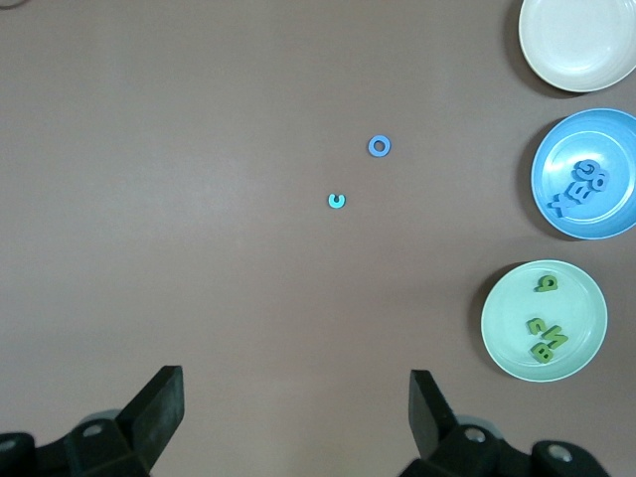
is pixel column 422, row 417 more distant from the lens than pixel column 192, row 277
No.
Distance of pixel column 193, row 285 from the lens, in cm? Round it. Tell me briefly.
64cm from the camera.
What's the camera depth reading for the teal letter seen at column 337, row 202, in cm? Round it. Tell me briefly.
Looks like 61cm.
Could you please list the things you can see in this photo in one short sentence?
I can see three round plates, several small letter-shaped pieces and two black gripper parts on a plain greyish surface.
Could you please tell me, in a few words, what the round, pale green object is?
A pale green plate
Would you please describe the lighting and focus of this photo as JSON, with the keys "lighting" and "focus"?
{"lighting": "soft and fairly even, with shadows to the left of the plates", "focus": "mostly clear"}
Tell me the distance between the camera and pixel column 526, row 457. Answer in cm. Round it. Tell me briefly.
Around 10cm.
